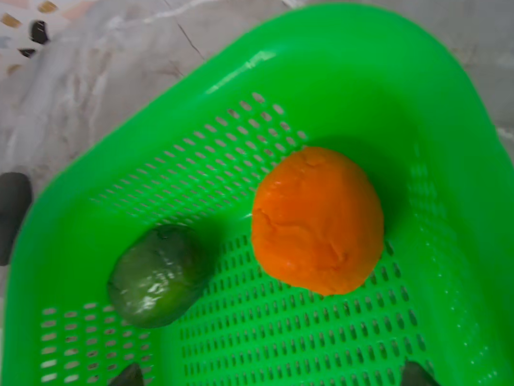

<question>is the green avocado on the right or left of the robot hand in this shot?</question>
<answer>Left.</answer>
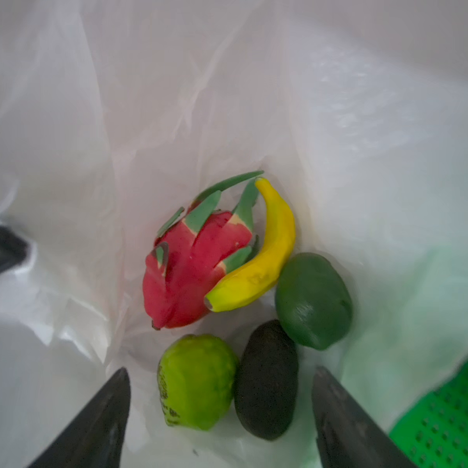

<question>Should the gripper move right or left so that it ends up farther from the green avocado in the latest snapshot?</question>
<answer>Left.</answer>
